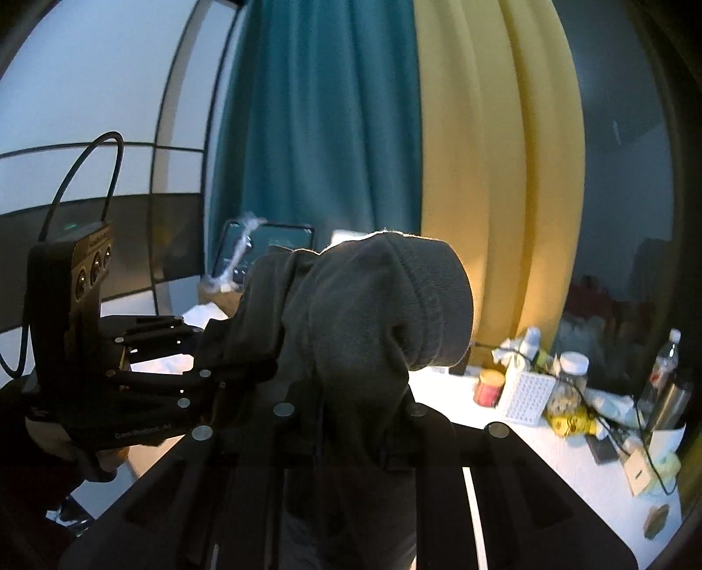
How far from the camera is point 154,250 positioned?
564mm

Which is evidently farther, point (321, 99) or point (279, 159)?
point (279, 159)

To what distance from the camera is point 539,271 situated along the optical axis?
1.335 feet

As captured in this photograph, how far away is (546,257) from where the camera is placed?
0.389 metres

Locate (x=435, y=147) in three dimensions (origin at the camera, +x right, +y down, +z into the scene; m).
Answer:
(0.172, -0.273, 0.463)

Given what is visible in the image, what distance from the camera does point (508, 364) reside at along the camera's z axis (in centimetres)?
46.1

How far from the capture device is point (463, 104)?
38.2 cm

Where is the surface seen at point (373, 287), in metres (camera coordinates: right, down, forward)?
(0.008, 0.000, 0.082)

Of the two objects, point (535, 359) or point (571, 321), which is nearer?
point (535, 359)

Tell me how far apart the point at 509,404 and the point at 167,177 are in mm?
934

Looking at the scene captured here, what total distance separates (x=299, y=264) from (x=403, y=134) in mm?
494

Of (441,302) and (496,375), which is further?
(496,375)

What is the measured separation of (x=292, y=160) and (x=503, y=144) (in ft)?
1.670

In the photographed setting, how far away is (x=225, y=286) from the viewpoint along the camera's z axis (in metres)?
0.588

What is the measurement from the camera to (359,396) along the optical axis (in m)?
0.075

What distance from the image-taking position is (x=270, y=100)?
63.6 cm

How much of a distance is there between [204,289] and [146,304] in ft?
0.592

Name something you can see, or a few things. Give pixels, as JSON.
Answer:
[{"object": "white desk", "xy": [570, 464]}]
